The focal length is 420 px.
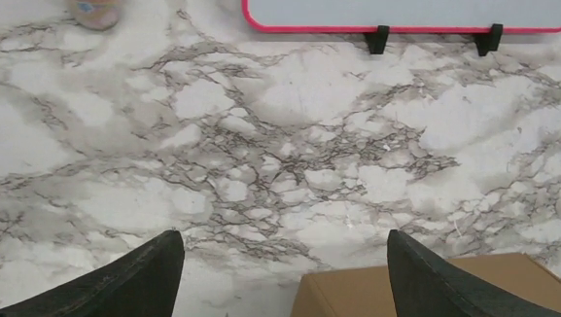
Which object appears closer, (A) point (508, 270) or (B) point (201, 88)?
(A) point (508, 270)

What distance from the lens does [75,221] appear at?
376 millimetres

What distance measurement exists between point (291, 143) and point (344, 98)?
82mm

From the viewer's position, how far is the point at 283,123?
0.44 meters

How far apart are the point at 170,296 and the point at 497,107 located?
490mm

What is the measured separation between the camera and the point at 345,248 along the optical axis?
0.42 metres

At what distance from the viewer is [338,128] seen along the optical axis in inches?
17.81

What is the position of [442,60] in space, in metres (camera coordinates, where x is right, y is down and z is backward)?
(0.197, -0.118, -0.506)

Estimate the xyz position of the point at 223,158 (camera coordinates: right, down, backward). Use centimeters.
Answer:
(-5.5, 0.0, -41.8)

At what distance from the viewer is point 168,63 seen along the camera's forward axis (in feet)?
1.42

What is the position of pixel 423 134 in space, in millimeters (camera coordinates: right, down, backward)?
(163, -27, -473)

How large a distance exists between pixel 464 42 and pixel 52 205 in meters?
0.49

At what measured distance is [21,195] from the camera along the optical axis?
373mm

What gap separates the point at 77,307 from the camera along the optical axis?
82 millimetres

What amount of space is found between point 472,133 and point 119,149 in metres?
0.39

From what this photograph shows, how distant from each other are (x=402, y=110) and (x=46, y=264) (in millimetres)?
384

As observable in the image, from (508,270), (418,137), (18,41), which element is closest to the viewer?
(508,270)

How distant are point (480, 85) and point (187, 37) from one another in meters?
0.35

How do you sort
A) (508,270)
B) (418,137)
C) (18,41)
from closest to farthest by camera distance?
(508,270), (18,41), (418,137)

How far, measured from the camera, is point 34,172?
1.247 ft

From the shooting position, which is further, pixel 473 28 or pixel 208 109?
pixel 473 28

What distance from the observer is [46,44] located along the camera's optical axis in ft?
1.35

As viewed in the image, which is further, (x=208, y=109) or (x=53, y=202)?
(x=208, y=109)
